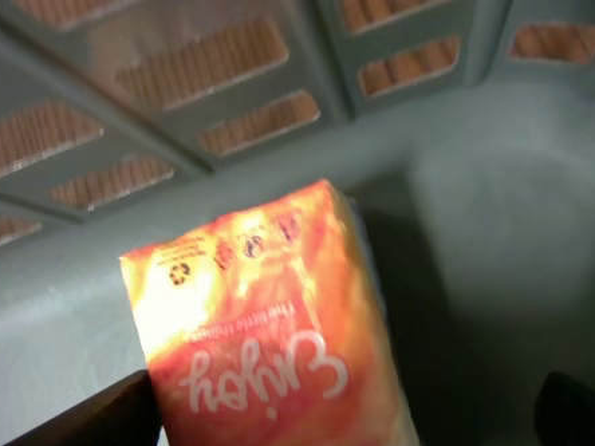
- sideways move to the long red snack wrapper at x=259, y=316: 1.5 cm left
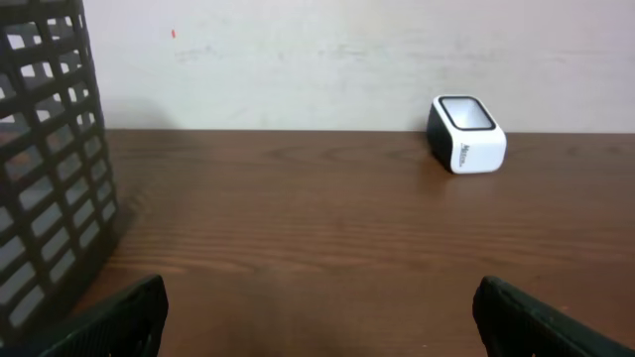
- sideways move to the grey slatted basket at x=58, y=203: 20.0 cm left
